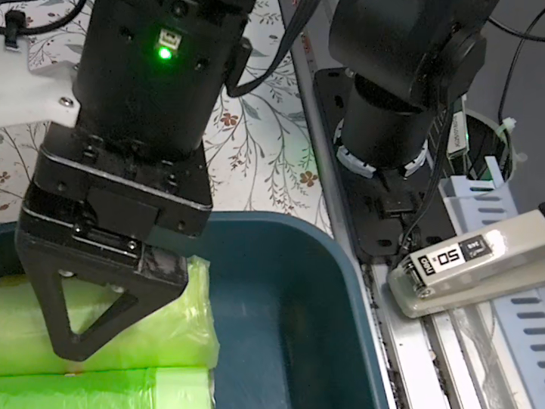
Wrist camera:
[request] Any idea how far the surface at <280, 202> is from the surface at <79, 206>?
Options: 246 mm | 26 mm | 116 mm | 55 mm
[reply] 246 mm
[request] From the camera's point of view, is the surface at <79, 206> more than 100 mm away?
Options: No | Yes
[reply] Yes
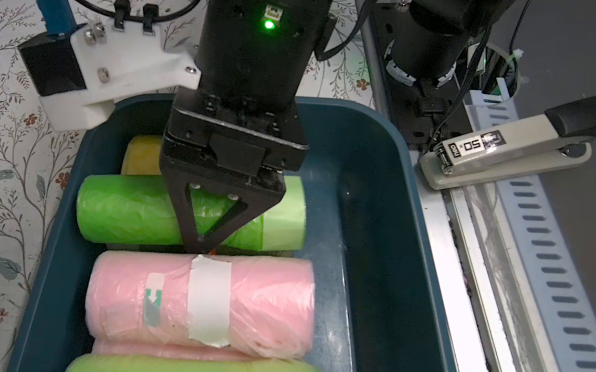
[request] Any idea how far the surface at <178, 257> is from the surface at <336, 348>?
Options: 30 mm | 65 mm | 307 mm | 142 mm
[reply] 142 mm
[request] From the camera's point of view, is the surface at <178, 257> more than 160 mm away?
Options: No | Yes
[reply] Yes
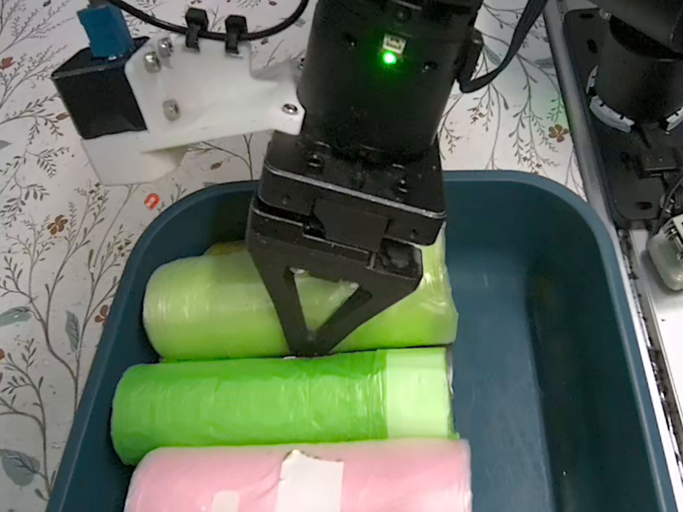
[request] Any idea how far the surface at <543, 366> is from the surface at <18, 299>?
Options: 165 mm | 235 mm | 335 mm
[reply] 335 mm
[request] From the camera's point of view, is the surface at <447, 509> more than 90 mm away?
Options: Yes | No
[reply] Yes
